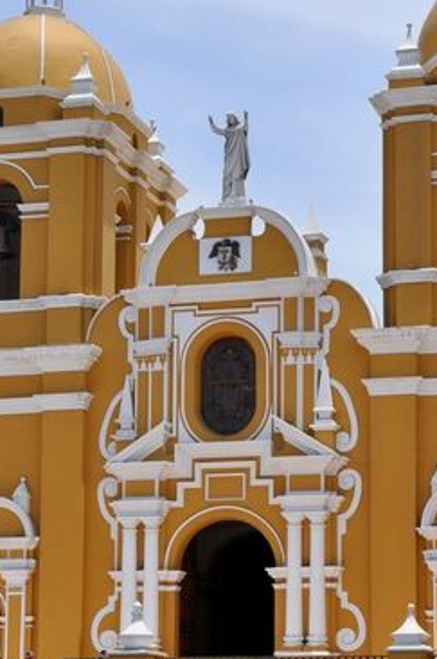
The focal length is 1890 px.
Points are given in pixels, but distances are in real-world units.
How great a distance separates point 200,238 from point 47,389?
4341 millimetres

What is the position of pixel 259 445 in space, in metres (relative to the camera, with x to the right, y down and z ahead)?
(0.79, 2.22, 36.24)

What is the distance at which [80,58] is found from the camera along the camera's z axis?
136ft

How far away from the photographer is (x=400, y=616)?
113 feet

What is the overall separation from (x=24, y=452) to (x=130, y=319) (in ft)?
11.4

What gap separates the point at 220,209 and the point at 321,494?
6080mm

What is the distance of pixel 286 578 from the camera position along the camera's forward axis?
3532cm

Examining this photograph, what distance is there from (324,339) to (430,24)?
6973 mm

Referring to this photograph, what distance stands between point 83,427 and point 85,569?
9.29 feet

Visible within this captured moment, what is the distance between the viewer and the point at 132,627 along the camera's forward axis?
31.1 m

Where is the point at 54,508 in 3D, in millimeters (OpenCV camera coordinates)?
(-3234, 3535, 37399)

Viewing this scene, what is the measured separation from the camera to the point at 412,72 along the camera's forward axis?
37445 millimetres

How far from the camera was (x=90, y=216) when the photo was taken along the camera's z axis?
39.0 m

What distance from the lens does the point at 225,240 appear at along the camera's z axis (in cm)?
3739

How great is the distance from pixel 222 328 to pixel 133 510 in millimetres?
3955

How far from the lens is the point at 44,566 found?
37264 millimetres

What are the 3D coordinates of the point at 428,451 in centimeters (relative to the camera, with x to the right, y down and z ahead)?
(396, 228, 3555)

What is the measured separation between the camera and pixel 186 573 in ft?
121
